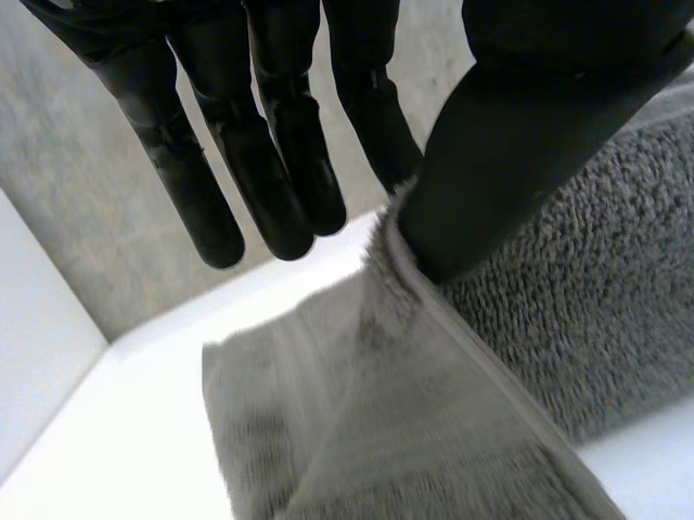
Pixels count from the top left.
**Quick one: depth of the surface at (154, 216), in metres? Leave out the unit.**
0.66

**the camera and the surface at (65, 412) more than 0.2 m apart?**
Yep

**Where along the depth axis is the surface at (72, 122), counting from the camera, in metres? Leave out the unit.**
0.61

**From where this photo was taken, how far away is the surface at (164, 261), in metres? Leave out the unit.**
0.68

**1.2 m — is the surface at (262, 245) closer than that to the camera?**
Yep

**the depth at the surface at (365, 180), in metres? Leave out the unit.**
0.72

